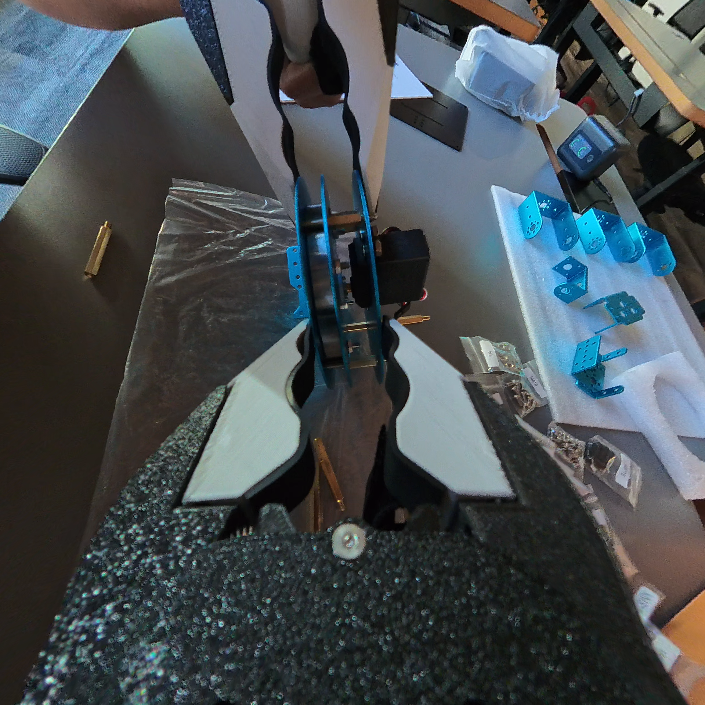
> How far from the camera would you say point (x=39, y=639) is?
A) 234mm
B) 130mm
B) 130mm
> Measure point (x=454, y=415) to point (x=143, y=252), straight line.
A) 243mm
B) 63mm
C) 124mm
A) 243mm
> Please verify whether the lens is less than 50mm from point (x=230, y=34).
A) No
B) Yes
A) No
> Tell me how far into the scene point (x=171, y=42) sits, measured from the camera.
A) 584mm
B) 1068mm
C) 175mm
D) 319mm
D) 319mm
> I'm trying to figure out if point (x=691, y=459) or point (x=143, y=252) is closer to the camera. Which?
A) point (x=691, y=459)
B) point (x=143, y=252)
B) point (x=143, y=252)
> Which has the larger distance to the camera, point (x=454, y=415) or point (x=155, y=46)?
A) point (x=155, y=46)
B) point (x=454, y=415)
A) point (x=155, y=46)
